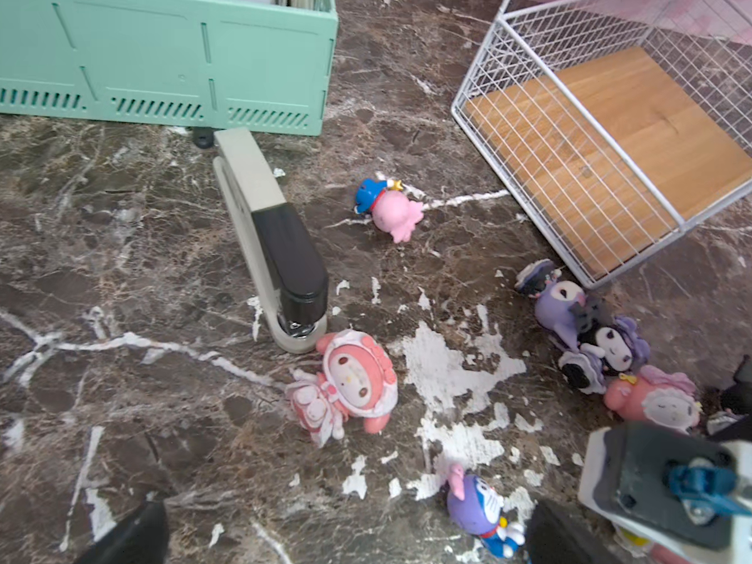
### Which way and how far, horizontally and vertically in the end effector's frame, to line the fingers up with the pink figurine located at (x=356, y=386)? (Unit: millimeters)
5 right, 40 down

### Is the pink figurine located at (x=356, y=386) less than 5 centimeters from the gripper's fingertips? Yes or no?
No.

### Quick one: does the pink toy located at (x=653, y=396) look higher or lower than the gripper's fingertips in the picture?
Higher.

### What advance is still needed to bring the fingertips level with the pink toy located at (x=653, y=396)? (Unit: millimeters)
129

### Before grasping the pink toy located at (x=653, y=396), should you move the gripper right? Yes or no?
Yes.

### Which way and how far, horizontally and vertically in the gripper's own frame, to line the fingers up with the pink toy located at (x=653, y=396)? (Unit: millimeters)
199 right, 69 down

